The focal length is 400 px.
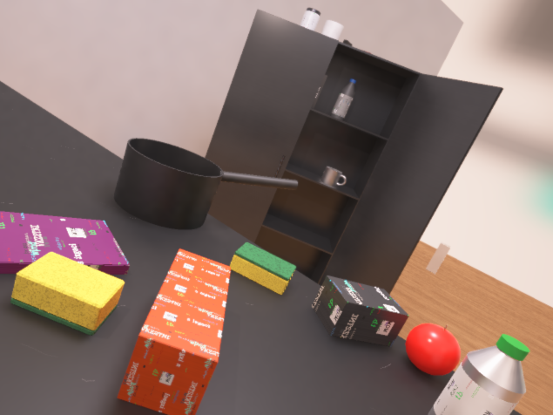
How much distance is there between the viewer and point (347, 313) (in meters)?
0.607

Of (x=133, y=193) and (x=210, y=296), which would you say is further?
(x=133, y=193)

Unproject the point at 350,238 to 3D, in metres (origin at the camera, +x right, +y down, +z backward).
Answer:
(0.351, 0.149, -1.942)

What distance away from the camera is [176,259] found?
0.481 meters

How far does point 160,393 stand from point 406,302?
2589mm

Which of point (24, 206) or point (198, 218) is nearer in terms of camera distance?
point (24, 206)

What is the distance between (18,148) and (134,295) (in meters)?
0.532

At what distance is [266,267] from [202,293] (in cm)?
24.0

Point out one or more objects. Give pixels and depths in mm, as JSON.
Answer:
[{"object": "bottle", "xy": [485, 382], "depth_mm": 471}, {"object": "pot", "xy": [172, 187], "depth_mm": 707}, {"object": "box", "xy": [359, 311], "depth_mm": 612}, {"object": "sponge", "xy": [262, 268], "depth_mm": 667}]

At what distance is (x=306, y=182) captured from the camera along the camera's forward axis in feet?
7.106

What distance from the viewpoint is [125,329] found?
17.21 inches

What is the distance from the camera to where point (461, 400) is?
19.17 inches

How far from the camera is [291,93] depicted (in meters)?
1.826

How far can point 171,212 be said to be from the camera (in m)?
0.726

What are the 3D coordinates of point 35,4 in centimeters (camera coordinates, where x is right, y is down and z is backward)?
(-144.4, -121.3, -225.7)

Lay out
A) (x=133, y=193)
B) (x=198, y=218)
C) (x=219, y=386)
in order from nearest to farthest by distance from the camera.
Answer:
1. (x=219, y=386)
2. (x=133, y=193)
3. (x=198, y=218)

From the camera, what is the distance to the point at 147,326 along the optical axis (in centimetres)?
34.5

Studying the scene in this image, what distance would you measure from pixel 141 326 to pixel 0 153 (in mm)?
546
